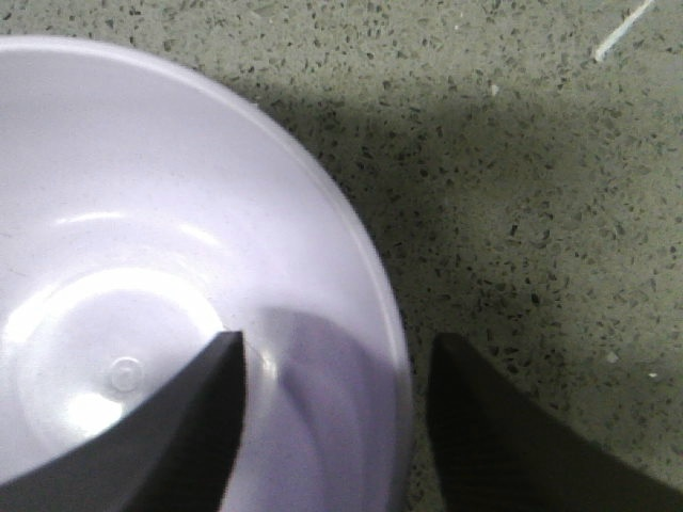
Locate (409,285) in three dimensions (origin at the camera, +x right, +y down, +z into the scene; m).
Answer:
(0.020, 0.013, 0.155)

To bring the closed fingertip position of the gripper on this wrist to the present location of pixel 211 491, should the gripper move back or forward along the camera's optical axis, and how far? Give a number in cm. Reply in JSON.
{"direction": "back", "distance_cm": 2.7}

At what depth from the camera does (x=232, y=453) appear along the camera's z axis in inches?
4.21

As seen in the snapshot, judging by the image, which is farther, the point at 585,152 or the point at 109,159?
the point at 585,152

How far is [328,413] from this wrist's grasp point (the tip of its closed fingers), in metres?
0.011

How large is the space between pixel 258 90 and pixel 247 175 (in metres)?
0.054

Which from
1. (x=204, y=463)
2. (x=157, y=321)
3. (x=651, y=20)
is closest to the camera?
(x=204, y=463)

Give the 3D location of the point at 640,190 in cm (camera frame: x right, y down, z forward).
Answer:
(9.1, -1.5, 16.2)

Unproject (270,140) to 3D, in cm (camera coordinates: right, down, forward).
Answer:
(-1.3, -1.9, 10.0)

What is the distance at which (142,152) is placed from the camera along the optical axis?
12.0 cm

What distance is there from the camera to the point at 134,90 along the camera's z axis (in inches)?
4.08

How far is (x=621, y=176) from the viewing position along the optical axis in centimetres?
16.3

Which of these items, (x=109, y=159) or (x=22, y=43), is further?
(x=109, y=159)

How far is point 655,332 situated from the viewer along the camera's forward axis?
0.157m

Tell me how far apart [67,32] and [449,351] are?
14.0 centimetres

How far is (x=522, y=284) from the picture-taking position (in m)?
0.157

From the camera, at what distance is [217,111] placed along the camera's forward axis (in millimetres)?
102

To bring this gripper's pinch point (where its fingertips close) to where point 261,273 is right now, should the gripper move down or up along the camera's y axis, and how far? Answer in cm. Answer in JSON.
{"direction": "up", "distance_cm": 2.2}

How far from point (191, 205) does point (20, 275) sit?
0.048 meters

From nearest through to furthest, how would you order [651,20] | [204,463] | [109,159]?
[204,463] → [109,159] → [651,20]

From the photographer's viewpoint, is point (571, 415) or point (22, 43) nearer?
point (22, 43)

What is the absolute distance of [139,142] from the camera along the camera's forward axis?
11.7 cm

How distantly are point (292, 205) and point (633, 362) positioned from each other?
114 mm

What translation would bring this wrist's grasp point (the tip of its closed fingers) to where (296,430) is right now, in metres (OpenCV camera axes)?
(-0.011, 0.018, 0.013)

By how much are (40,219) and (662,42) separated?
188 millimetres

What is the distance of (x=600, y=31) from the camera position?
168mm

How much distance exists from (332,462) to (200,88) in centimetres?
8.4
